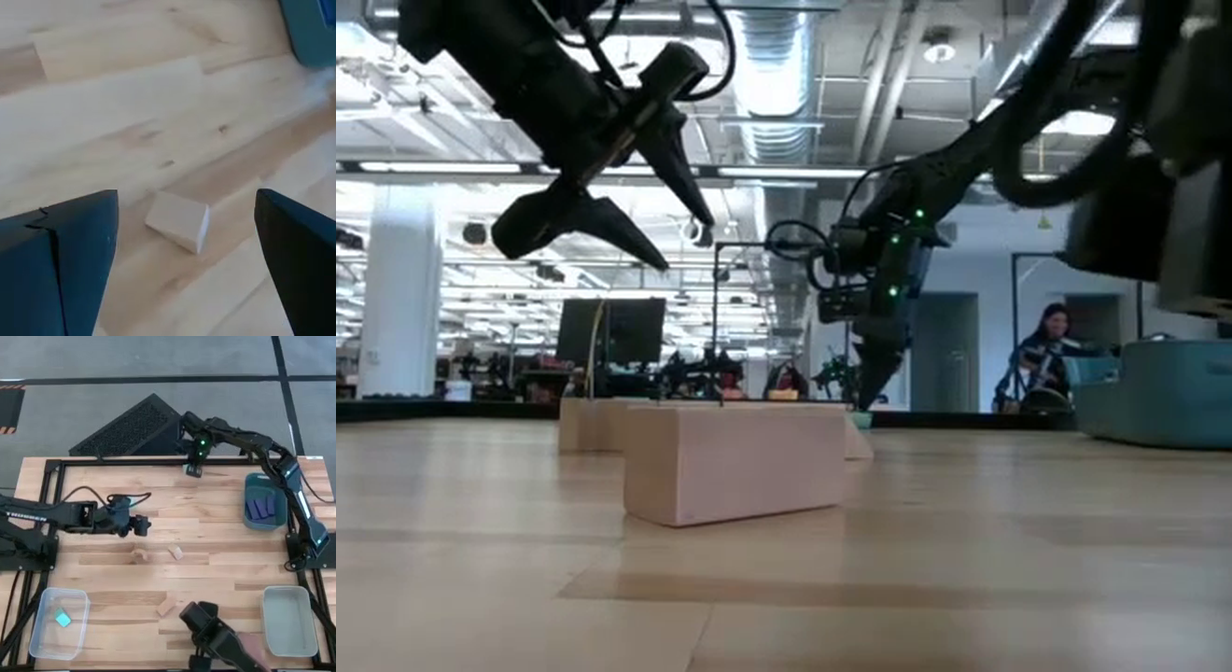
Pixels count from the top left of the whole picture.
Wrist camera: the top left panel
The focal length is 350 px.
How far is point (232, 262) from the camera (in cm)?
30.3
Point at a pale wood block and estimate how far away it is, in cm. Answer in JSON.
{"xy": [178, 221], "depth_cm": 25.6}
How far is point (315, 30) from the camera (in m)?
0.389
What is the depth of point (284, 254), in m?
0.087
